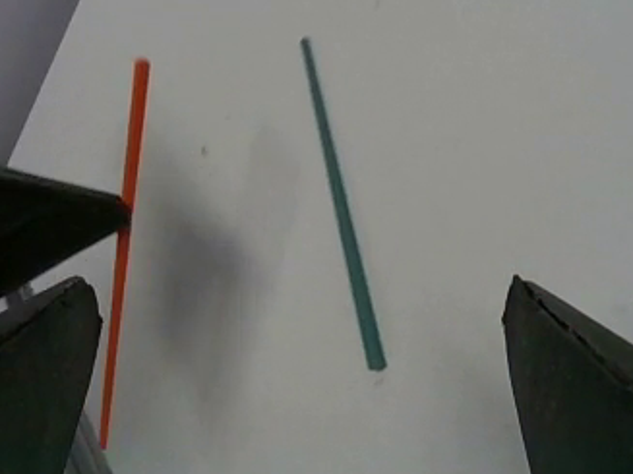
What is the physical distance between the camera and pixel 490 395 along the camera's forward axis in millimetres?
314

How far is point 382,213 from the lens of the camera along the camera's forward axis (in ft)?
1.21

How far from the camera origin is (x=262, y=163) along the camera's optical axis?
43.7 cm

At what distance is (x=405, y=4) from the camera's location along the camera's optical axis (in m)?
0.37

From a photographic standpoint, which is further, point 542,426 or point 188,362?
point 188,362

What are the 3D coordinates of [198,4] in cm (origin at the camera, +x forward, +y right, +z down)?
(50.7, -7.9, -15.7)

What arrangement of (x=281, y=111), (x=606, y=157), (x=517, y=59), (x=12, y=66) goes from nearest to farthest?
(x=606, y=157) → (x=517, y=59) → (x=281, y=111) → (x=12, y=66)

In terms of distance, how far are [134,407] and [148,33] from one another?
26.3cm

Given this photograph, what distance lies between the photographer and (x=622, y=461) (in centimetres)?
9.0

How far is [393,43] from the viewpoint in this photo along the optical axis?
0.38 meters

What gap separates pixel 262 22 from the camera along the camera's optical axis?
45.3cm

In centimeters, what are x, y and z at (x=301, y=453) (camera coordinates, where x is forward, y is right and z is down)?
(38.7, -0.8, 10.9)

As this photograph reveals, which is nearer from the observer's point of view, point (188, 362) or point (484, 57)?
point (484, 57)

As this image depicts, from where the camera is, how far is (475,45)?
0.34 m

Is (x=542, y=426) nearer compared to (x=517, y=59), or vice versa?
(x=542, y=426)

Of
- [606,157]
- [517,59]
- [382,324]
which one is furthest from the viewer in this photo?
[382,324]

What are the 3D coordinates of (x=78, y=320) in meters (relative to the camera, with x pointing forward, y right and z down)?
(0.137, -0.042, 0.015)

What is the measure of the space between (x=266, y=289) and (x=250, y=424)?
0.07 metres

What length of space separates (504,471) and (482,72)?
0.17m

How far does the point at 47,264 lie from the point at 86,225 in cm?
2.4

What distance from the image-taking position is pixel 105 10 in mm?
604

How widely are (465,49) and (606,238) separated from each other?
11.3 cm

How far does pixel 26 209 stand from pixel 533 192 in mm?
217
